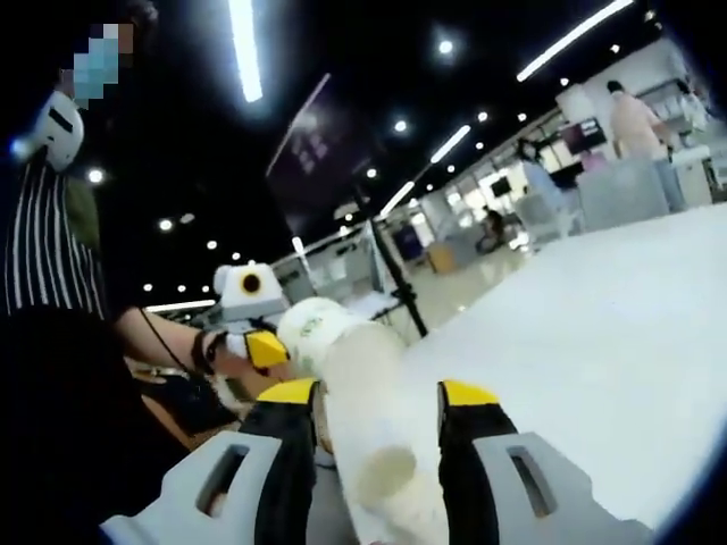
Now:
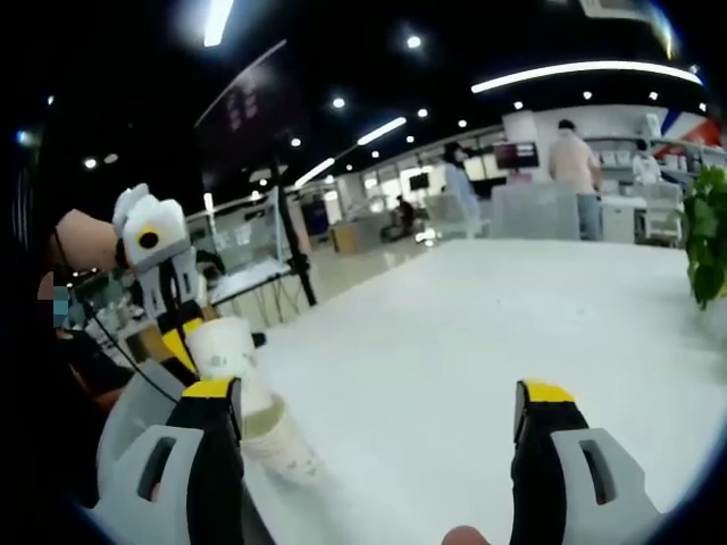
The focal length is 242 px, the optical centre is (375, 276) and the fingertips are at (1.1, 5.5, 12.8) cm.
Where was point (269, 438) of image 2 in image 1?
[397, 496]
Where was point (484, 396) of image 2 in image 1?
[616, 413]
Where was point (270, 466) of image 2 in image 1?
[392, 517]
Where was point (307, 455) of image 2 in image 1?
[433, 504]
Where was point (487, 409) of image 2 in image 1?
[620, 427]
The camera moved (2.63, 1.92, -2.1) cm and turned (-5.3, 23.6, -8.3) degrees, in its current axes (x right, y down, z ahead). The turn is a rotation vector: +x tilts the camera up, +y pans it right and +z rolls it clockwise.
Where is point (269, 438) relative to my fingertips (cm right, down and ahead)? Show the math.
Match in image 1: (397, 496)
Lens distortion: too large to triangulate
Estimated depth ≈ 16.2 cm
Right of the camera ≈ -9.3 cm
Down from the camera ≈ 14.3 cm
Offset = (right, down, depth) - fingertips = (-9.3, 14.3, 16.2) - (1.1, 5.5, 12.8) = (-10.4, 8.8, 3.4) cm
If I closed now, would that point be between the fingertips? no
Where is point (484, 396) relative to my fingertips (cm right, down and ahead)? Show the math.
Match in image 1: (616, 413)
Lens distortion: too large to triangulate
Estimated depth ≈ 27.3 cm
Right of the camera ≈ 14.6 cm
Down from the camera ≈ 16.2 cm
Offset = (right, down, depth) - fingertips = (14.6, 16.2, 27.3) - (1.1, 5.5, 12.8) = (13.5, 10.7, 14.5) cm
If I closed now, would that point be between the fingertips? no
